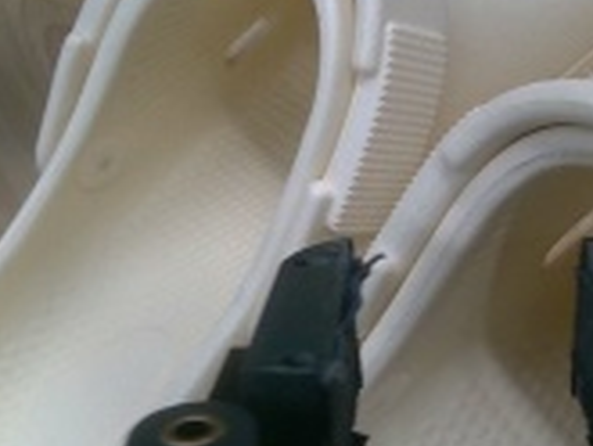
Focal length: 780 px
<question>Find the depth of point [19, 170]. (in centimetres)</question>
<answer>29.5 centimetres</answer>
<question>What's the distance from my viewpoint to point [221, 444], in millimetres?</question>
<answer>67 millimetres</answer>
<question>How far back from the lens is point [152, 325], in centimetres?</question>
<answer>20.2 centimetres</answer>
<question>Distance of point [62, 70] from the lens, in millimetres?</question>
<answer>202 millimetres</answer>
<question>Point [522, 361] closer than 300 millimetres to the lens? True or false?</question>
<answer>true</answer>
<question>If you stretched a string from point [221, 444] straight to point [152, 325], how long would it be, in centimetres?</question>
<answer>13.8 centimetres</answer>
